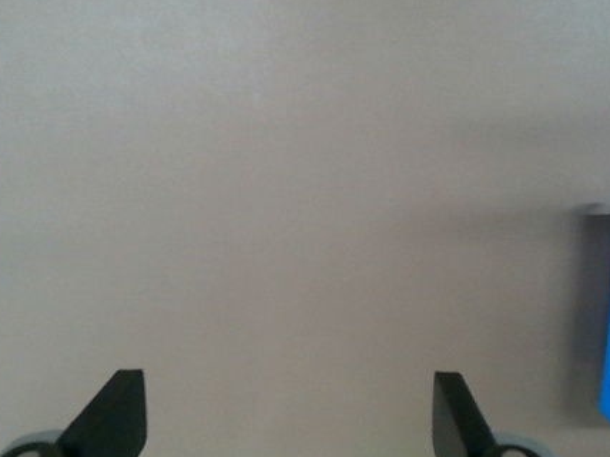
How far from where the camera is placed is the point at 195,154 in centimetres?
58.7

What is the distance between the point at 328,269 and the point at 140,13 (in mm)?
330

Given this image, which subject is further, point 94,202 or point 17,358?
point 17,358

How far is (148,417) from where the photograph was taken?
0.682 m

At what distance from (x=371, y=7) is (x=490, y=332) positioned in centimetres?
37.1

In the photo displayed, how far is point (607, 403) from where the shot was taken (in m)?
0.596

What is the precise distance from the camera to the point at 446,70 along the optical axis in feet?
1.781

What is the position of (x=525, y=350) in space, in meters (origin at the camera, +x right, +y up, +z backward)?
(0.247, -0.137, -0.614)

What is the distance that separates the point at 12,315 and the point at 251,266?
292 mm

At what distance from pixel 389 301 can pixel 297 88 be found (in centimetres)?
25.0

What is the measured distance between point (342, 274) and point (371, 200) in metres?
0.089

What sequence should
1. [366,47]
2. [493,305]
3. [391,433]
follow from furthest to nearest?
[391,433] → [493,305] → [366,47]

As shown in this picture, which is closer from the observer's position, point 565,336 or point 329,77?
point 329,77

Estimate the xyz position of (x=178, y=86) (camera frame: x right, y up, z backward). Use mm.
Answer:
(-130, 148, -568)

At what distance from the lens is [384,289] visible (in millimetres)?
609

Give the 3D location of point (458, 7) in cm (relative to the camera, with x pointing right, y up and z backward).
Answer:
(15.1, 21.8, -52.8)

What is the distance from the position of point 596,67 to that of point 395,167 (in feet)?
0.729

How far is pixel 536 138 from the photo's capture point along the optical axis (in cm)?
55.1

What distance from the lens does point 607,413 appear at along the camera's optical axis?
0.597m

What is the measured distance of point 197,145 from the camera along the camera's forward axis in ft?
1.917

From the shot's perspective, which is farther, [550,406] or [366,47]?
[550,406]

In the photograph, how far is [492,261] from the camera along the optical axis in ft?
1.932

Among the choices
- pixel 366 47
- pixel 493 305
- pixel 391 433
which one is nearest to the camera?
pixel 366 47
